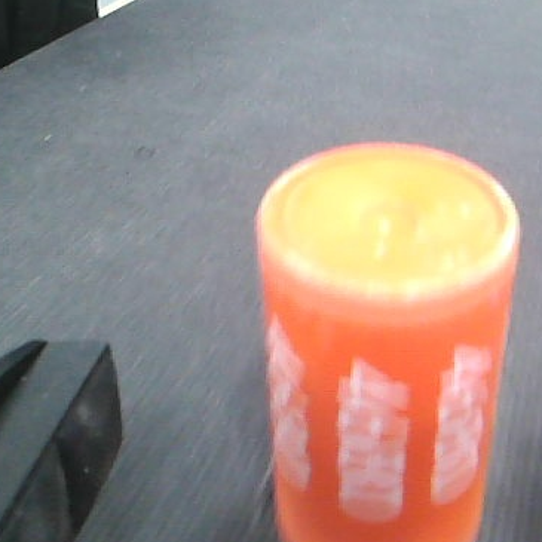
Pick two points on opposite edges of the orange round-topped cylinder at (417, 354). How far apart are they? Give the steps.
Physical size ~ 3.7 cm
Endpoints: (268, 354), (502, 354)
Apparent size = 502 - 268 = 234 px
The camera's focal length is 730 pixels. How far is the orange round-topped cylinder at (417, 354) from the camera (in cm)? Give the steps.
Distance from the camera = focal length * physical size / apparent size = 730 * 3.7 / 234 = 11.5 cm
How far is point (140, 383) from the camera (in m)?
0.176
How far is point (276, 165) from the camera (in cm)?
27.1
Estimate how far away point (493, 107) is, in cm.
32.1
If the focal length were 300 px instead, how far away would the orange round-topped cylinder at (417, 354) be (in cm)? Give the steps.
Distance from the camera = focal length * physical size / apparent size = 300 * 3.7 / 234 = 4.7 cm
